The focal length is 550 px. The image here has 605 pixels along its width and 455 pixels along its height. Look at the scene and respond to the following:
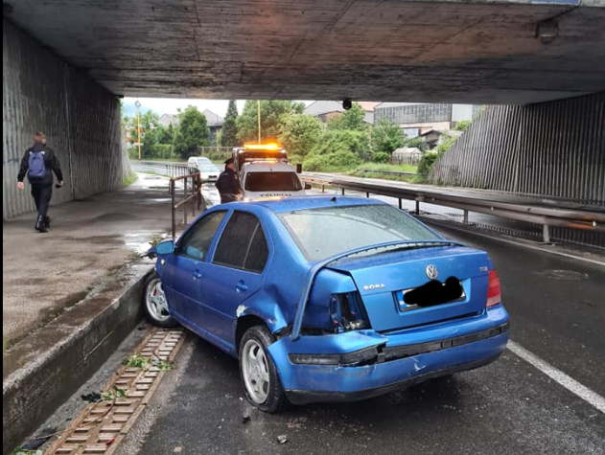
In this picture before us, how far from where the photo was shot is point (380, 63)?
55.2 feet

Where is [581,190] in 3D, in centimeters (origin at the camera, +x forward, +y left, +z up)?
(2342, -1190, 160)

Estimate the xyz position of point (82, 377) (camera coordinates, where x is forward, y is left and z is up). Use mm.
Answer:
(4492, 1797, -1232)

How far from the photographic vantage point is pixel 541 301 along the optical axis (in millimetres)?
6766

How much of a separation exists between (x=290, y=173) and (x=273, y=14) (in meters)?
4.11

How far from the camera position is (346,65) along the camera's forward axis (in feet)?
56.4

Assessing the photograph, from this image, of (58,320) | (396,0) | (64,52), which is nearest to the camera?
(58,320)

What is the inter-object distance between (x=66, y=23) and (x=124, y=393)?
429 inches

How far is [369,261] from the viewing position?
11.7 feet

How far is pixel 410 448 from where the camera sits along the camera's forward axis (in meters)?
3.28

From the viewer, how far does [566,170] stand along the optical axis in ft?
80.1

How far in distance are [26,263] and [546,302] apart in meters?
6.89

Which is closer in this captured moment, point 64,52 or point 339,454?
point 339,454

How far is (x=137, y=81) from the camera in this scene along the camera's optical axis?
21.2 metres

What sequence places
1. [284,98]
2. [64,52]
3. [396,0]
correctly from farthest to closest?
[284,98] > [64,52] > [396,0]

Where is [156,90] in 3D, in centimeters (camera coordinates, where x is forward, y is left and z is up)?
(2406, 639, 601)

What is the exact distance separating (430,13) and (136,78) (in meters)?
12.6

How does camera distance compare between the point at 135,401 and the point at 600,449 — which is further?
the point at 135,401

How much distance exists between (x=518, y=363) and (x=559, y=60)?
545 inches

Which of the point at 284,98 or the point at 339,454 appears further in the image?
the point at 284,98

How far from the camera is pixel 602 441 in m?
3.32

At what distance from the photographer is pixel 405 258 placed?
365cm

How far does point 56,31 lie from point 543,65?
44.6ft
